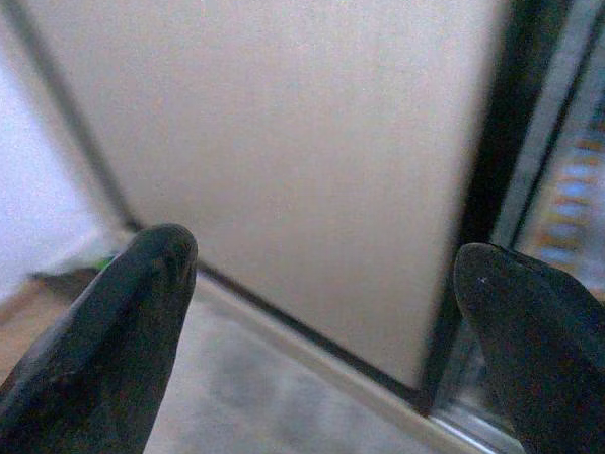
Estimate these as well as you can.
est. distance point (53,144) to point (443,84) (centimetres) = 82.3
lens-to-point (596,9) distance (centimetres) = 23.6
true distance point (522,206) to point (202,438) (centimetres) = 65.1
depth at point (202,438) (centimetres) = 72.0
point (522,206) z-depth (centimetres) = 34.3
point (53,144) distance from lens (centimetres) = 83.8
